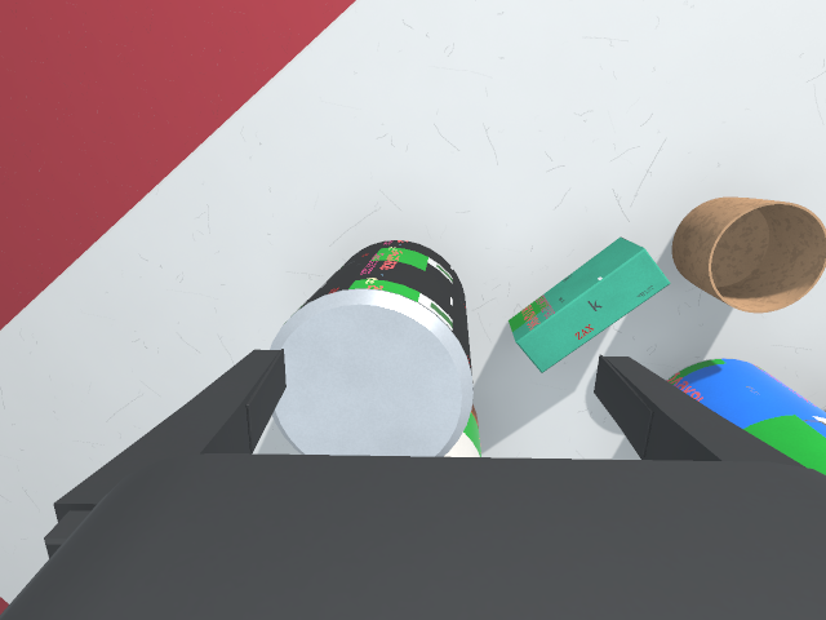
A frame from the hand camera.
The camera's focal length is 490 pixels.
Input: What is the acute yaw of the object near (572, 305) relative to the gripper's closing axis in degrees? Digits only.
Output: 42
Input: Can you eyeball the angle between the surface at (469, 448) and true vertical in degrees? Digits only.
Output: 0
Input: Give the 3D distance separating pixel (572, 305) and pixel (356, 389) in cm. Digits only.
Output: 11.6
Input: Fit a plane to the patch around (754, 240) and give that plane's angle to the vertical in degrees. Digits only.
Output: 90
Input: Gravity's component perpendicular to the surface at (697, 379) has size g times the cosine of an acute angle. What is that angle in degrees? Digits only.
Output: 90
